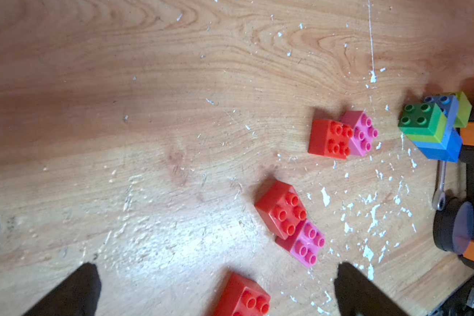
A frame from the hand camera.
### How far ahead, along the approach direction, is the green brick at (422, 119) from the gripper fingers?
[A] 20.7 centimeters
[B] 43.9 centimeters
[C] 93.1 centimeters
[A]

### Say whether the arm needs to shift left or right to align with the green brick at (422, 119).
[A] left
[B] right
[B]

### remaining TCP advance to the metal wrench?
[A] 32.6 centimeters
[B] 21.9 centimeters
[B]

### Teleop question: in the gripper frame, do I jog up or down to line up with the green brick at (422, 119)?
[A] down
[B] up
[A]

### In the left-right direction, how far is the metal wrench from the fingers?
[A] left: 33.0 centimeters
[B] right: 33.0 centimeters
[B]

